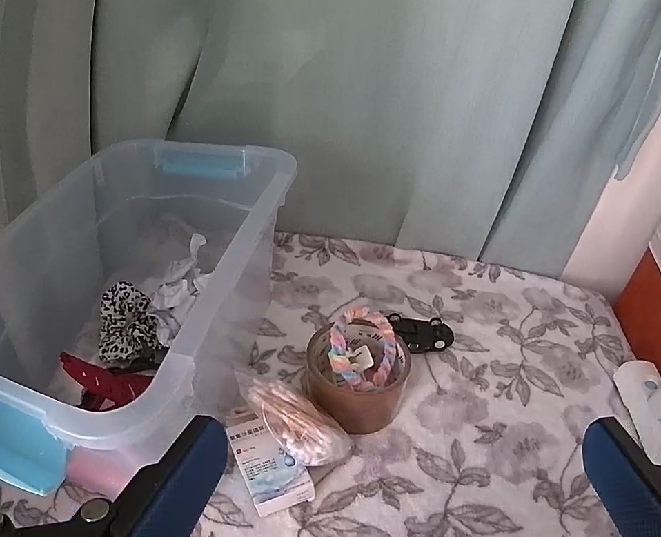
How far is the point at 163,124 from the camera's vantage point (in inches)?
16.48

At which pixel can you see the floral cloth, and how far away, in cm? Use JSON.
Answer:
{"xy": [439, 515], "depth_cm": 26.7}

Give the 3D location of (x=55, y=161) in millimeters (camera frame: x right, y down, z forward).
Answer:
(-277, -108, 349)

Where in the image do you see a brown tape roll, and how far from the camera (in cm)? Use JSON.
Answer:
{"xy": [360, 400], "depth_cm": 30.2}

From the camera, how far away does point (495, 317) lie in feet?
1.470

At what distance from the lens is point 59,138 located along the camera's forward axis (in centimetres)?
34.0

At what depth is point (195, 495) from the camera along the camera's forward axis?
8.7 cm

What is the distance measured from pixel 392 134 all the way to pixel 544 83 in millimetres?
163

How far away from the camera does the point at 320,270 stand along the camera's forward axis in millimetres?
497

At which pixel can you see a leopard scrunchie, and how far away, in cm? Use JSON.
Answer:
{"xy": [125, 325], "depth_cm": 37.4}

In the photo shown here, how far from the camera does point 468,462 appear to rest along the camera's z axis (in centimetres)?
30.4

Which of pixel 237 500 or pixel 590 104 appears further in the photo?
pixel 590 104

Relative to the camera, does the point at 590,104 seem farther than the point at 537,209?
No

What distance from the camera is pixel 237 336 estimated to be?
32.6cm

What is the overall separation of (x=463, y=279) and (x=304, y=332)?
21.2 centimetres

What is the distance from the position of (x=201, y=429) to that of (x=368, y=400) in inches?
8.66

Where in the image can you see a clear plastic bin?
(239, 267)

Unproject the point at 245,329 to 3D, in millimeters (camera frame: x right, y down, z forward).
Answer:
(-72, 50, 351)

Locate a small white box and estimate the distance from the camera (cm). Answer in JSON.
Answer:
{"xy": [270, 470], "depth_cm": 27.0}

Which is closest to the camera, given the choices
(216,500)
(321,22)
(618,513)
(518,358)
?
(618,513)

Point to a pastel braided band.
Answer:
(367,339)

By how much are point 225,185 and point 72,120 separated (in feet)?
0.583

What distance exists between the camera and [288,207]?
50.0 cm
